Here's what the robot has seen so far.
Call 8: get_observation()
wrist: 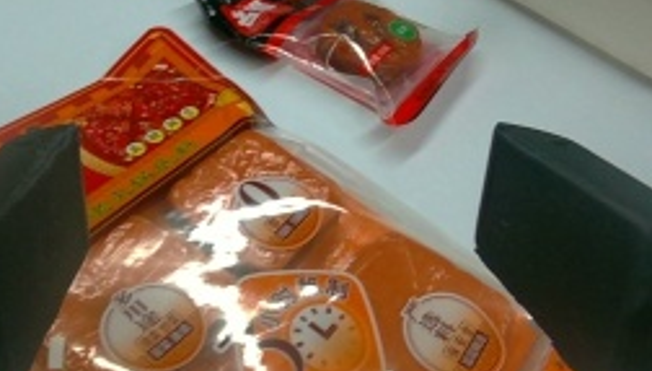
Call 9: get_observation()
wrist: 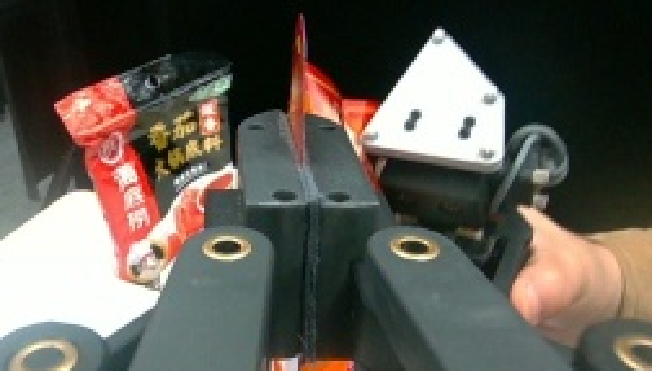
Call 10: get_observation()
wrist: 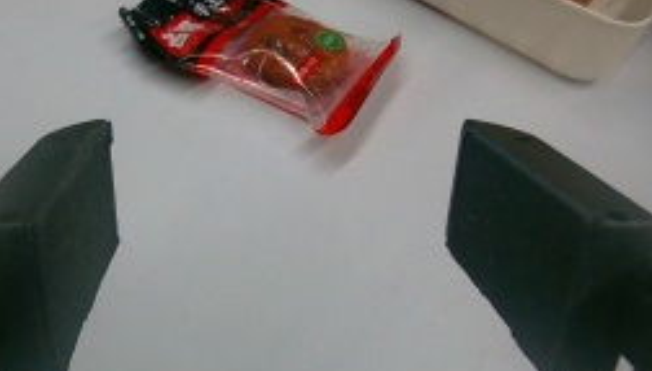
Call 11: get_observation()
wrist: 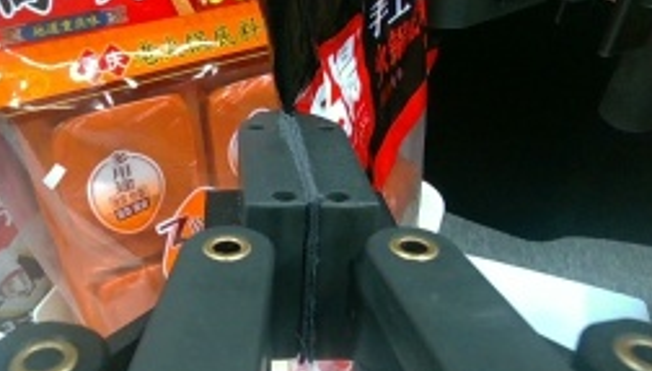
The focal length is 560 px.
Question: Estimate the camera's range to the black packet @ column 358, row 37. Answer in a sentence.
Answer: From the viewpoint of this photo, the black packet @ column 358, row 37 is 14 centimeters away.

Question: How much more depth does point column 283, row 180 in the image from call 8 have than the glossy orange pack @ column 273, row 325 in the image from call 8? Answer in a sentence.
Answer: With the glossy orange pack @ column 273, row 325 in the image from call 8 set to zero depth, point column 283, row 180 in the image from call 8 sits at 4 centimeters.

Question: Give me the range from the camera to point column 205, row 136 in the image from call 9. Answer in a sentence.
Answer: Point column 205, row 136 in the image from call 9 is at a depth of 49 centimeters.

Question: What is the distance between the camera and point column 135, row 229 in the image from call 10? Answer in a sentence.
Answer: Point column 135, row 229 in the image from call 10 appears at a camera distance of 24 centimeters.

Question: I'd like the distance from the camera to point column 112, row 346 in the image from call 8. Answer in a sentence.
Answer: Point column 112, row 346 in the image from call 8 appears at a camera distance of 18 centimeters.

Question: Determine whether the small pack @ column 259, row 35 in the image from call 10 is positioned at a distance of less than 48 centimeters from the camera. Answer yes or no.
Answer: yes

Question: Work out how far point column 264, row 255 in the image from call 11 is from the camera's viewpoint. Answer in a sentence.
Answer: Point column 264, row 255 in the image from call 11 appears at a camera distance of 8 centimeters.

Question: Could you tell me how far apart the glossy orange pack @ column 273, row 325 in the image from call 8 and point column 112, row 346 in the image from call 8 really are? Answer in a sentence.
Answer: The straight-line distance between the glossy orange pack @ column 273, row 325 in the image from call 8 and point column 112, row 346 in the image from call 8 is 5 centimeters.

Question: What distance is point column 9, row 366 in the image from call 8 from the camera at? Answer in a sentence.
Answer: Point column 9, row 366 in the image from call 8 is at a depth of 7 centimeters.

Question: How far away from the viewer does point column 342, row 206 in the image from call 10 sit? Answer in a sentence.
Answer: Point column 342, row 206 in the image from call 10 has a depth from the camera of 28 centimeters.

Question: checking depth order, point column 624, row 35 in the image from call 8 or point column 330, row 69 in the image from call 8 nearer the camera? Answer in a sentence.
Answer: Of point column 624, row 35 in the image from call 8 and point column 330, row 69 in the image from call 8, the one in front from the camera's view is point column 330, row 69 in the image from call 8.

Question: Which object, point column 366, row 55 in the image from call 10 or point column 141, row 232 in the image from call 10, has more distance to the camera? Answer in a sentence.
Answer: Given point column 366, row 55 in the image from call 10 and point column 141, row 232 in the image from call 10, the farther one from the lens is point column 366, row 55 in the image from call 10.

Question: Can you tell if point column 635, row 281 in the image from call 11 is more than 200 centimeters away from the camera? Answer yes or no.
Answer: no

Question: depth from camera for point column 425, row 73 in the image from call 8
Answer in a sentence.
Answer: The z-distance from the camera to point column 425, row 73 in the image from call 8 is 31 centimeters.

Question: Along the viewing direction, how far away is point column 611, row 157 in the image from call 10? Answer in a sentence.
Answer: From the lens, point column 611, row 157 in the image from call 10 is about 35 centimeters away.

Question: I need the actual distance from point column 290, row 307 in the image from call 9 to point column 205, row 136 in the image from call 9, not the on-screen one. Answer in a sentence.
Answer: Measured in 3D, the distance from point column 290, row 307 in the image from call 9 to point column 205, row 136 in the image from call 9 is 41 centimeters.

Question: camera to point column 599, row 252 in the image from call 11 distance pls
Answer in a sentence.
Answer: From the lens, point column 599, row 252 in the image from call 11 is about 151 centimeters away.

